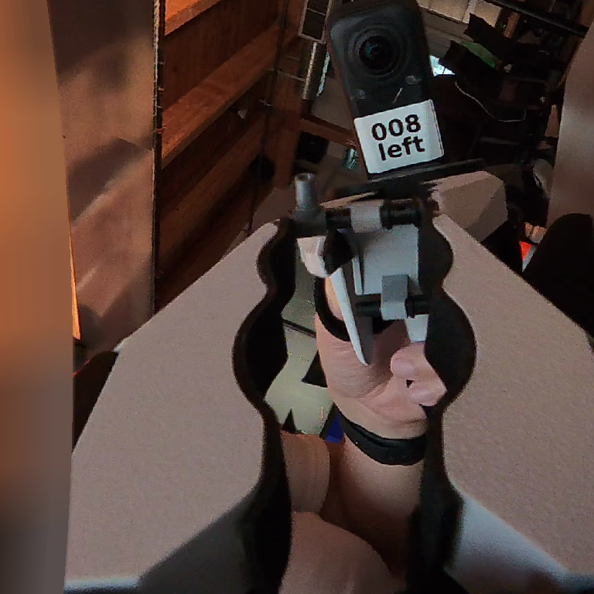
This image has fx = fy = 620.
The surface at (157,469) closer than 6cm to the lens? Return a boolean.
false
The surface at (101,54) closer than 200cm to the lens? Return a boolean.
false
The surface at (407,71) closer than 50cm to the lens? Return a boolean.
true
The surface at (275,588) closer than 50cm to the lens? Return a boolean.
true
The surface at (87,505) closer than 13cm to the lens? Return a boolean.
true
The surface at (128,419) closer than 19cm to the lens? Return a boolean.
true
